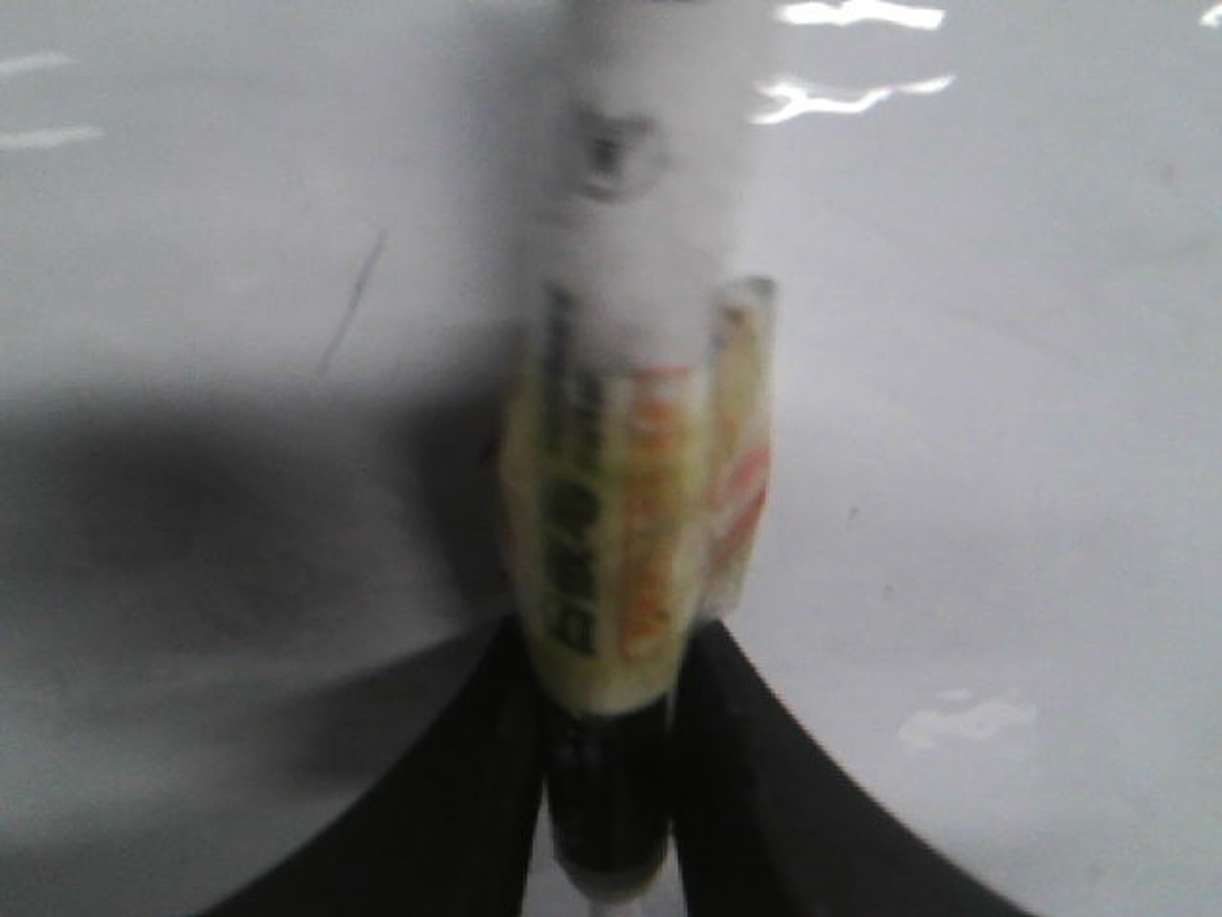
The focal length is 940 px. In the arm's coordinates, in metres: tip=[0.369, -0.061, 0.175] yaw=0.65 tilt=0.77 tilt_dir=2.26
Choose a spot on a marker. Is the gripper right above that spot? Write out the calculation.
Marker: at (640, 480)
Spot straight below the gripper: (609, 688)
Offset right in the image: about 0.003 m
Offset up in the image: about 0.010 m
Image right, in the arm's axes = (cos(yaw), sin(yaw)) = (cos(0.65), sin(0.65)) = (0.796, 0.605)
Image up, in the arm's axes = (-sin(yaw), cos(yaw)) = (-0.605, 0.796)
Move = offset right * image right + offset up * image up = 0.003 * (0.796, 0.605) + 0.010 * (-0.605, 0.796) = (-0.004, 0.010) m
Target = tip + move = (0.369, -0.061) + (-0.004, 0.010) = (0.365, -0.051) m
Length of the move = sqrt((-0.004)^2 + 0.010^2) = 0.011 m
Lined up (within 0.02 m)? 0.011 < 0.02, so yes
